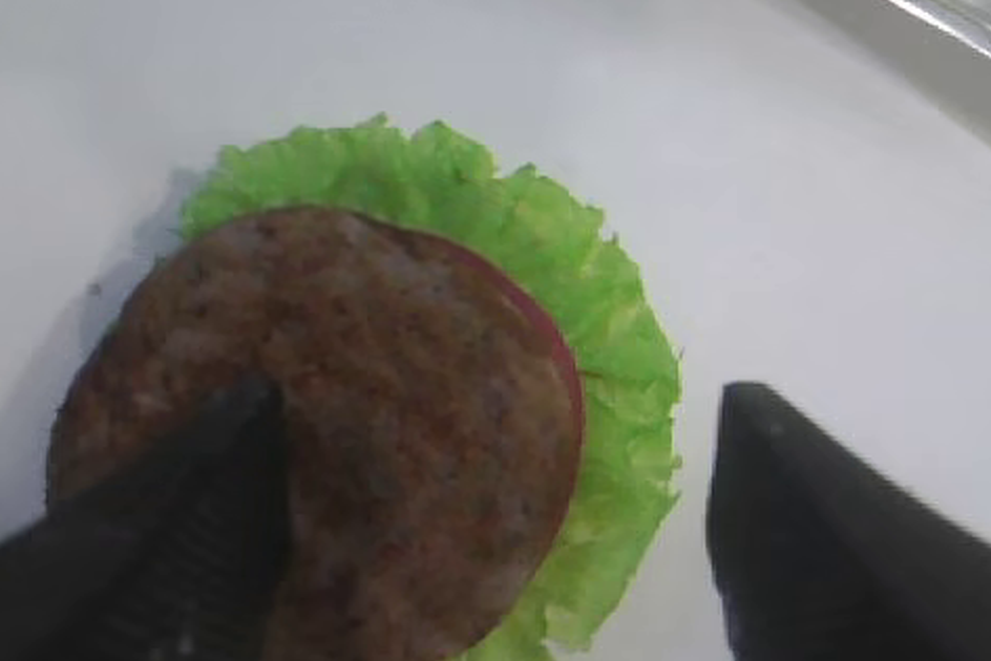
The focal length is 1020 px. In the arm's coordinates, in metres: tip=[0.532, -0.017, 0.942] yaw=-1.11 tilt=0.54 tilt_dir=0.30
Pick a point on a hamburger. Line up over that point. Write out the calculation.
Hamburger: pixel (498, 571)
Going straight down, the gripper lands at: (456, 433)
Error right in the picture: about 0.006 m
Error up in the picture: about -0.023 m
Picture right, in the arm's axes = (cos(yaw), sin(yaw)) = (cos(-1.11), sin(-1.11)) = (0.445, -0.896)
Picture up, in the arm's axes = (-sin(yaw), cos(yaw)) = (0.896, 0.445)
Move = error right * picture right + error up * picture up = 0.006 * (0.445, -0.896) + (-0.023) * (0.896, 0.445) = (-0.018, -0.016) m
Target = tip + move = (0.532, -0.017) + (-0.018, -0.016) = (0.514, -0.033) m
Distance to move = sqrt((-0.018)^2 + (-0.016)^2) = 0.024 m
Lined up to begin with (within 0.02 m)? 0.024 >= 0.02, so no
